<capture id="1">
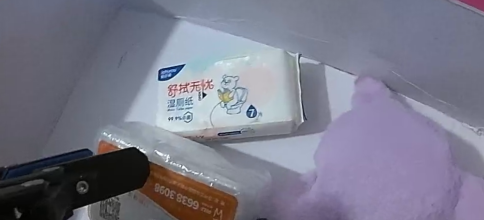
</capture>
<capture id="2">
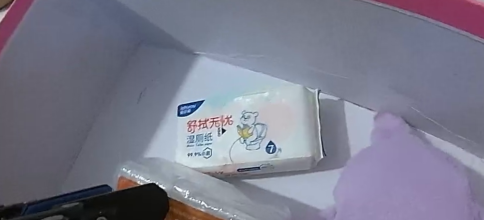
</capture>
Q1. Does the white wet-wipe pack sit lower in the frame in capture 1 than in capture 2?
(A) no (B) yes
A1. A

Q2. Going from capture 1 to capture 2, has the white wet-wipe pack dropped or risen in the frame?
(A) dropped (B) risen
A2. A

